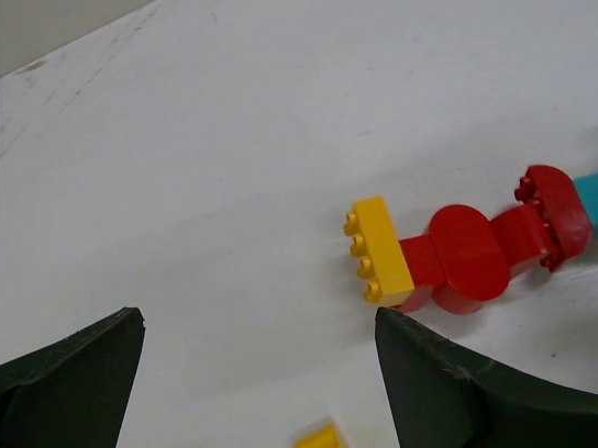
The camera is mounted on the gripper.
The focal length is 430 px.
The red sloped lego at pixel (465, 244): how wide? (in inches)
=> about 1.5 in
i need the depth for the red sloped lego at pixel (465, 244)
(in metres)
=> about 0.254 m
